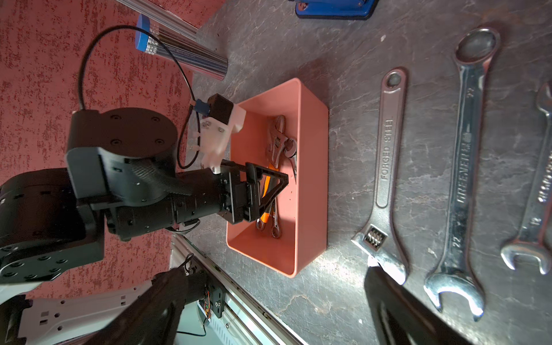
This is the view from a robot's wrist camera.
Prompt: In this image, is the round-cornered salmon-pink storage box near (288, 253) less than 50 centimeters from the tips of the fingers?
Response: yes

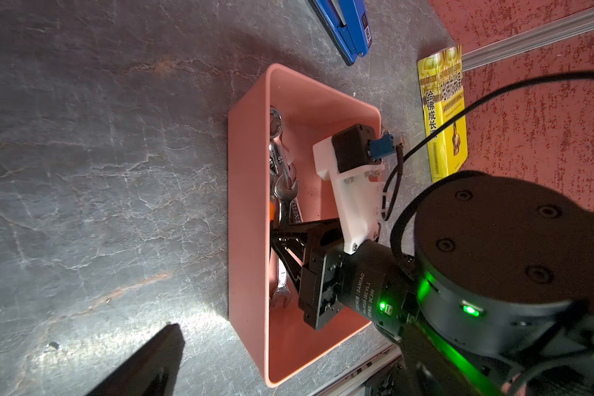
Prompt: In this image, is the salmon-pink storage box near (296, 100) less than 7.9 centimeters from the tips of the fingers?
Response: no

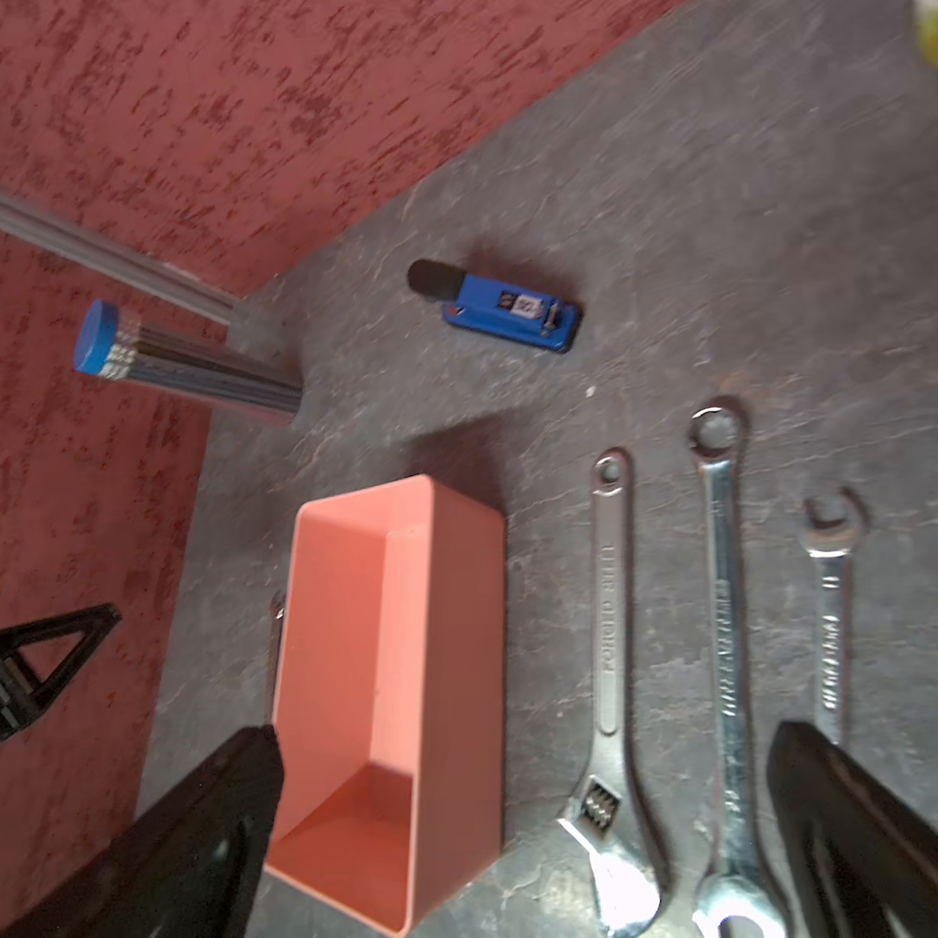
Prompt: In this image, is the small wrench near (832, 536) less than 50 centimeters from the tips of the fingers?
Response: yes

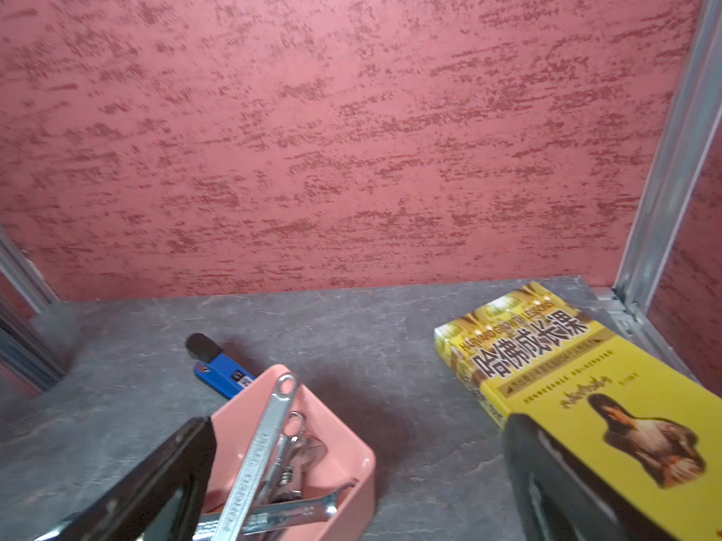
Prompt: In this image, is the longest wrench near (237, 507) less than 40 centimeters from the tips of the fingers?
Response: yes

